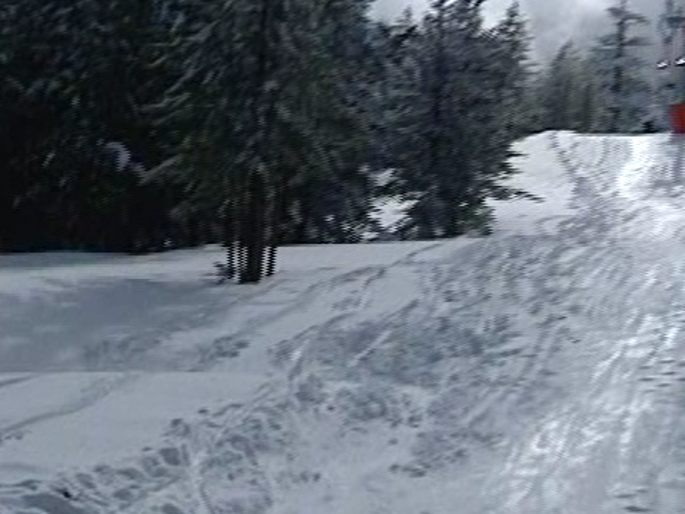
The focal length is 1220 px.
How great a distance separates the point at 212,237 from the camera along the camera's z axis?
41.3m

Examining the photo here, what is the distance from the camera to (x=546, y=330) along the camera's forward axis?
45.7 feet

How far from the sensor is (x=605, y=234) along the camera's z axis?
79.1 feet

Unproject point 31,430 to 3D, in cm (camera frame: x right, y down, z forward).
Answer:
(-243, 135, 965)

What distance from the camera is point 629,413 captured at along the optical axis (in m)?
9.70

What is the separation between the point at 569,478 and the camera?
789cm

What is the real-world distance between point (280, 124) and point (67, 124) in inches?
710

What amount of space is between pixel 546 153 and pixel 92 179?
34450mm

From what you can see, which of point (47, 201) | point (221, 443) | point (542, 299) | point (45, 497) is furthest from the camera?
point (47, 201)

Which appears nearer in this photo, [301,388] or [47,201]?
[301,388]

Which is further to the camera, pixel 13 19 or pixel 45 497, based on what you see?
pixel 13 19

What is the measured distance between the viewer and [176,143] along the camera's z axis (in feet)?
103

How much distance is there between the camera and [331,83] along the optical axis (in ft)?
79.6

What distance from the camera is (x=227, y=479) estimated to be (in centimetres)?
811

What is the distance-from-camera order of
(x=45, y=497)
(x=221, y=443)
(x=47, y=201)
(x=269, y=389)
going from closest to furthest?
(x=45, y=497), (x=221, y=443), (x=269, y=389), (x=47, y=201)

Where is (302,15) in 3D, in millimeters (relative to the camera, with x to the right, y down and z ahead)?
(-776, -4715, 23727)

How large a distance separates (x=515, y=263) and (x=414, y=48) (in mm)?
23942

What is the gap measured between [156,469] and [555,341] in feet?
20.1

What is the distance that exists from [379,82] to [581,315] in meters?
26.5

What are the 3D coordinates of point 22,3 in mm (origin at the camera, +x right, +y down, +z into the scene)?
(-11059, -8765, 42379)

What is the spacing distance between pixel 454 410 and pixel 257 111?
1374 cm

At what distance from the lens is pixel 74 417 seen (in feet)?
33.2

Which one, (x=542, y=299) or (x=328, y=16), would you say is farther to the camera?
(x=328, y=16)
